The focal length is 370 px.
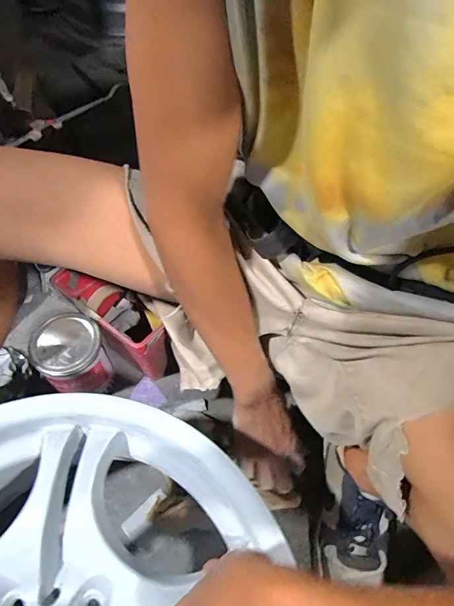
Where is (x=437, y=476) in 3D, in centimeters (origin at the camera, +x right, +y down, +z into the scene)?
(15.5, 12.7, 27.5)

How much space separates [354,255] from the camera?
11.78 inches

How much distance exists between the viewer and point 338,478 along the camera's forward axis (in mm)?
500

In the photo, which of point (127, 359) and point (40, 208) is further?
point (127, 359)

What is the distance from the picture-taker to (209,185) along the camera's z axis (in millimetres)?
298

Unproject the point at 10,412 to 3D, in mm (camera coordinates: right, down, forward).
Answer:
(-231, 117, 398)

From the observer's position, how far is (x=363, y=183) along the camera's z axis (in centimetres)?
22.5

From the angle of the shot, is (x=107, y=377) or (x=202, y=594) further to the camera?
(x=107, y=377)

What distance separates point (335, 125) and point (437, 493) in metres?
0.265

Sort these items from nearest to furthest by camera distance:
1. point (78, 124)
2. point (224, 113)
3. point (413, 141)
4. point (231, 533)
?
point (413, 141)
point (224, 113)
point (231, 533)
point (78, 124)

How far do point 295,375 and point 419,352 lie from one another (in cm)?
14.8

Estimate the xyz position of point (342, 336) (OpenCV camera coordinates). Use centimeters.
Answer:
(11.4, 3.3, 36.8)

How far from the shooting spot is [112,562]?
33.9 centimetres

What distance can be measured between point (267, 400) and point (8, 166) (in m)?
0.385

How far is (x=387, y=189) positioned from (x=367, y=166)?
18mm

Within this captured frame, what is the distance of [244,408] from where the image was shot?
469 mm

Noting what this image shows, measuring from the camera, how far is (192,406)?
63.6cm

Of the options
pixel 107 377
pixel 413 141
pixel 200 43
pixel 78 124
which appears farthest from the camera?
pixel 107 377

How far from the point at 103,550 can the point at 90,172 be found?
0.376 m

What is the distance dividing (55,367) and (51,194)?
0.262 metres

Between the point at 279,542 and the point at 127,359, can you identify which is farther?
the point at 127,359

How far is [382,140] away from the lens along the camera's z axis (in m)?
0.200

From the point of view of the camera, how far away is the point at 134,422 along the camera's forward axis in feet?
1.319
